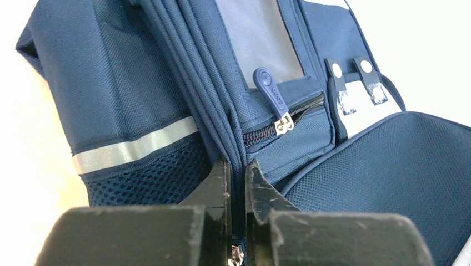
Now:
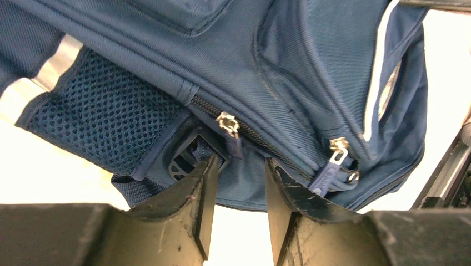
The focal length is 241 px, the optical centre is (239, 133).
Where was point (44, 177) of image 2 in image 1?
out of view
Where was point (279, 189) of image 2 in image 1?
on the gripper
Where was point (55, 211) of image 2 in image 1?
on the gripper
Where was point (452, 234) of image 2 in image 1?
on the gripper
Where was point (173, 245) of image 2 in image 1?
on the gripper
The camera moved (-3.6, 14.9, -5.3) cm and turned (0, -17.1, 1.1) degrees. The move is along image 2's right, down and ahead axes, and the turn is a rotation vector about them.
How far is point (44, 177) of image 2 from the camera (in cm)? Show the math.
In image 1: out of view, so can't triangulate
Depth by eye ~ 16.0 cm
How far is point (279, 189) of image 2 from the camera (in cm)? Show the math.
In image 1: it moves with the camera, so can't triangulate
Depth by eye ~ 9.3 cm
